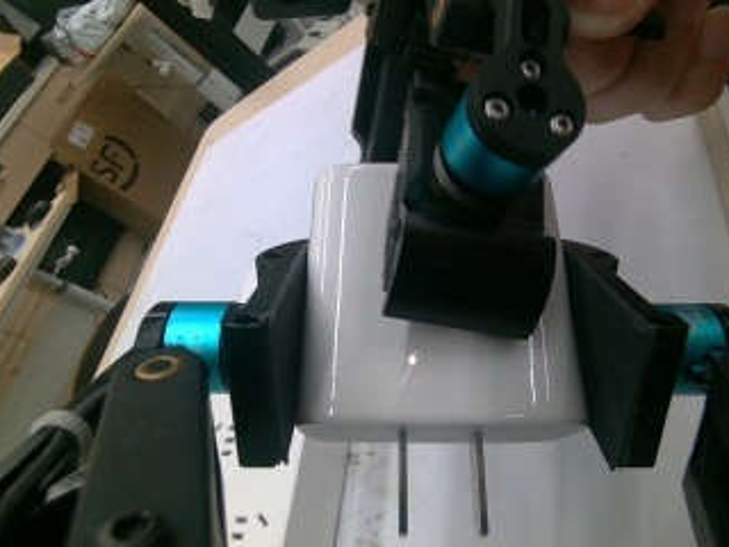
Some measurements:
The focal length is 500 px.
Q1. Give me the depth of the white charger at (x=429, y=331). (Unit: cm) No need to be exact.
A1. 8 cm.

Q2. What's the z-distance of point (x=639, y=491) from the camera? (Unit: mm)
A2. 151 mm.

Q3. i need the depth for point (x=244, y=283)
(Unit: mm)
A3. 387 mm.

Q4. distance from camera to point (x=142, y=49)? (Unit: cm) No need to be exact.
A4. 250 cm.

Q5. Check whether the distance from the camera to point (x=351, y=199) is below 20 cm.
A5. Yes.

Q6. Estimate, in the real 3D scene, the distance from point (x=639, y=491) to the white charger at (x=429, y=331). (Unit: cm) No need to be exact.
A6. 12 cm.

